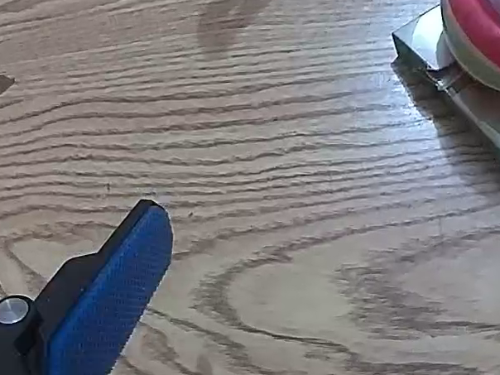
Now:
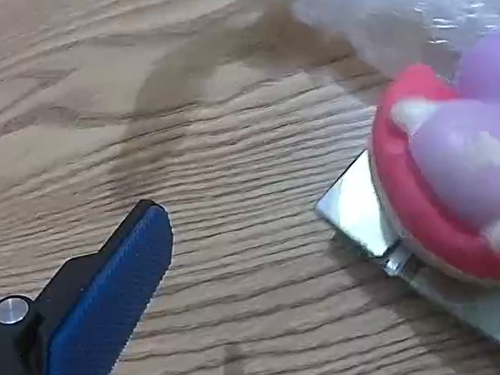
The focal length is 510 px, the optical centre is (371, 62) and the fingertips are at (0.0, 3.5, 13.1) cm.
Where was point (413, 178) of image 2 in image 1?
out of view
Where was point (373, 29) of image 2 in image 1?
out of view
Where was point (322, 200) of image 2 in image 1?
[398, 31]
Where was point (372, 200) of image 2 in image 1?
[441, 32]
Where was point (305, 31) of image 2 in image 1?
out of view
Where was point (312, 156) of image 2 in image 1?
[393, 3]
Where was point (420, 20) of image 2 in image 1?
out of view
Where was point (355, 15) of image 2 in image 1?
out of view
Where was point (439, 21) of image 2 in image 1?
out of view
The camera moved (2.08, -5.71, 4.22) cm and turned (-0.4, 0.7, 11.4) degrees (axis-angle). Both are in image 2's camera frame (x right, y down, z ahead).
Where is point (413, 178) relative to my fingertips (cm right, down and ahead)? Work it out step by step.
Match in image 1: out of view, so can't triangulate
Depth by eye ≈ 11.3 cm
Right of the camera = (x - centre x) · depth / focal length = (413 - 371) · 11.3 / 510 = 0.9 cm
Down from the camera = (y - centre y) · depth / focal length = (178 - 62) · 11.3 / 510 = 2.6 cm
From the fingertips = (right, down, depth) - fingertips = (0.9, 2.6, 11.3) - (0.0, 3.5, 13.1) = (0.9, -0.9, -1.8) cm
Is that point where the fingertips would close? maybe
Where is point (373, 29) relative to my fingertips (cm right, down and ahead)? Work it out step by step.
Match in image 1: out of view, so can't triangulate
Depth by eye ≈ 17.3 cm
Right of the camera = (x - centre x) · depth / focal length = (373 - 371) · 17.3 / 510 = 0.1 cm
Down from the camera = (y - centre y) · depth / focal length = (29 - 62) · 17.3 / 510 = -1.1 cm
From the fingertips = (right, down, depth) - fingertips = (0.1, -1.1, 17.3) - (0.0, 3.5, 13.1) = (0.1, -4.6, 4.2) cm
Is that point where the fingertips would close? no
